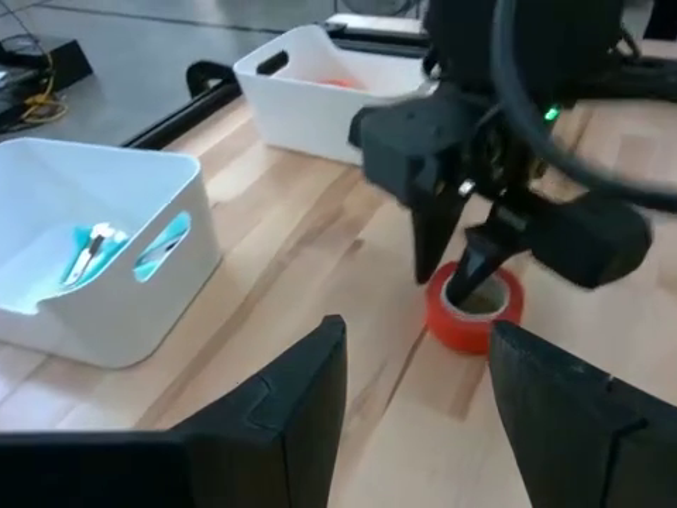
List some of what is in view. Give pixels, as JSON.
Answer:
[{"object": "teal stapler remover", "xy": [100, 254]}]

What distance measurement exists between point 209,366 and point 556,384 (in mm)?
268

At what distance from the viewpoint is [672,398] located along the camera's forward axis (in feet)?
0.793

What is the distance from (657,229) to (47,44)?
352.0cm

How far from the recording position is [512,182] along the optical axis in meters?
0.229

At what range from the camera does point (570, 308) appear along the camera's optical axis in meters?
0.296

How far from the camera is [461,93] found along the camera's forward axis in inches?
8.77

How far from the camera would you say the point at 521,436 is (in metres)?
0.084

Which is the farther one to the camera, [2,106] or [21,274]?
[2,106]

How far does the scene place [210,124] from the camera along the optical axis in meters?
0.548

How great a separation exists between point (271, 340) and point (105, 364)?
0.347 feet

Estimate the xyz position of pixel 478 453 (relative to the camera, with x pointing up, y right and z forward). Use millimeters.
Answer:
(-108, 76, 238)

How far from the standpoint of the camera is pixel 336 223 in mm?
392

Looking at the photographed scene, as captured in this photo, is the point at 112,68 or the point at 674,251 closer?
the point at 674,251

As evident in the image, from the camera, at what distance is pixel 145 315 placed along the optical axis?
0.300 meters

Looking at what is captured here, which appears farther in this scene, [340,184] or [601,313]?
[340,184]

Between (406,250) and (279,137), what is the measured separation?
199 millimetres

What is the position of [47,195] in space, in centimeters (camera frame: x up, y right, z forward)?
(5.1, -25.0, 41.5)
